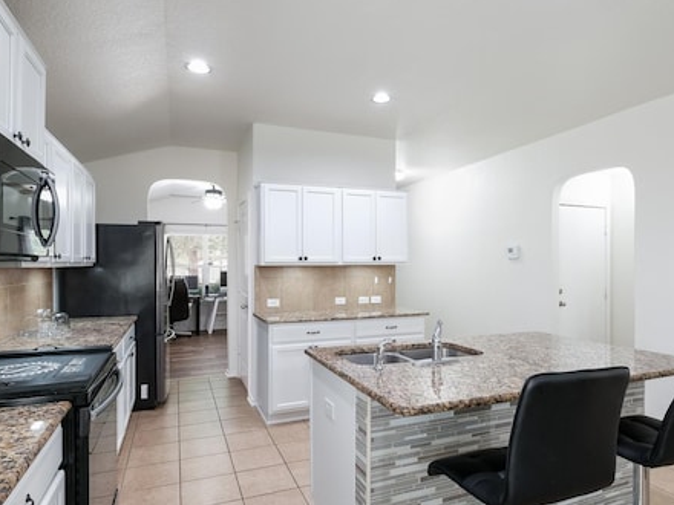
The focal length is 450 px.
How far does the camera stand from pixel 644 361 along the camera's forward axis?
6.56ft

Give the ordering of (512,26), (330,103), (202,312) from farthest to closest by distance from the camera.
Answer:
1. (202,312)
2. (330,103)
3. (512,26)

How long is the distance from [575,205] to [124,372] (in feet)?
15.4

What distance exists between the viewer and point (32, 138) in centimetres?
208

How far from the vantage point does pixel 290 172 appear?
4.40m

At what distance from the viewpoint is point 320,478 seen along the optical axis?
2187mm

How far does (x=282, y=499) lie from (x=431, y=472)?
1.32 metres

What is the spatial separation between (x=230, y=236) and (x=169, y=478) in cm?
290

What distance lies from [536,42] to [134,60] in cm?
242

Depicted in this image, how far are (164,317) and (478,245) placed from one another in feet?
11.9

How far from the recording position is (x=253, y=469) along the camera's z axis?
2.99 m

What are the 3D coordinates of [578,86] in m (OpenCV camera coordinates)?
(1.75, -1.20, 3.27)

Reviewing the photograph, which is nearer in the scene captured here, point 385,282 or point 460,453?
point 460,453

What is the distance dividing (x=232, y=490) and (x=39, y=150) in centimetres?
213

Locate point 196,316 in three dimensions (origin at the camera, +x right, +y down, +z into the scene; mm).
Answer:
(-2698, 1240, 8777)

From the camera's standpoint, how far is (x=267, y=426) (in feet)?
12.4

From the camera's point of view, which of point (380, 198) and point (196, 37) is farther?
point (380, 198)

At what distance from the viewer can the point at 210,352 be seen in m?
6.85

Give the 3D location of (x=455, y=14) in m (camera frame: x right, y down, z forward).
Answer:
(0.62, -1.24, 2.39)

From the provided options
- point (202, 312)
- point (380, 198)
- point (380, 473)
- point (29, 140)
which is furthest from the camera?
point (202, 312)

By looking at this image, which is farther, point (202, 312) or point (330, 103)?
point (202, 312)

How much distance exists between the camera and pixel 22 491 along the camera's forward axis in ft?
3.72

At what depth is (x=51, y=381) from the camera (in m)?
1.62
